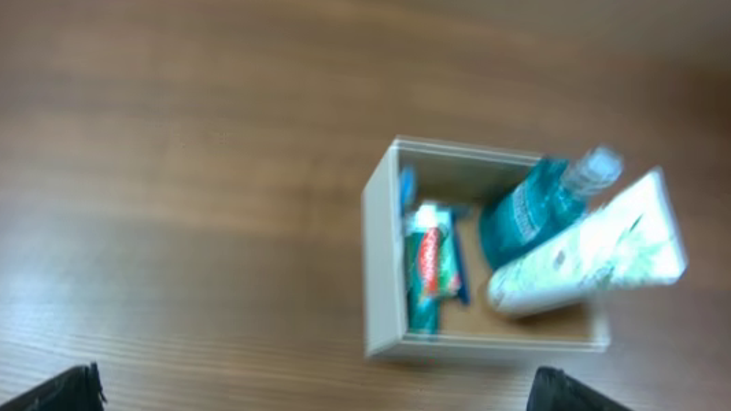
How far is the teal bottle from my fingertips? Round it. Spell it out.
Thirty-nine centimetres.
The gripper needs to line up with the tube; what side-to-side move does that take? Round it. Spell it out.
Right: twenty-two centimetres.
find the forward offset of the tube from the fingertips along the gripper's axis
Round it. Spell it out.
Twenty-one centimetres.
